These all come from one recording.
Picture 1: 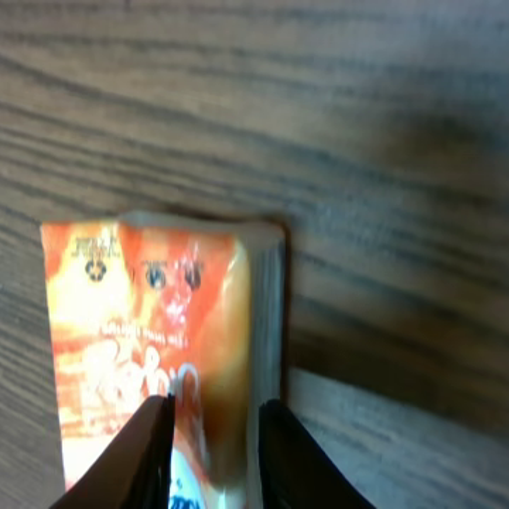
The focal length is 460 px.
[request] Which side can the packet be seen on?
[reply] left
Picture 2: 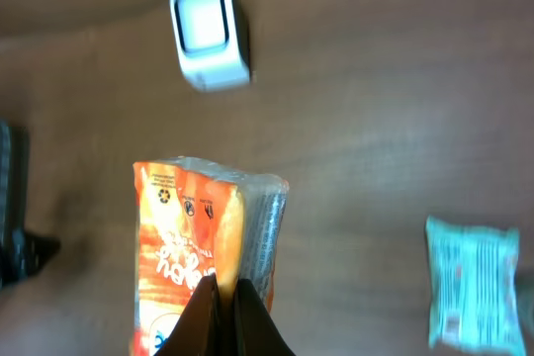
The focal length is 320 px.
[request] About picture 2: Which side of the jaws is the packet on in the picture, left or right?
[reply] right
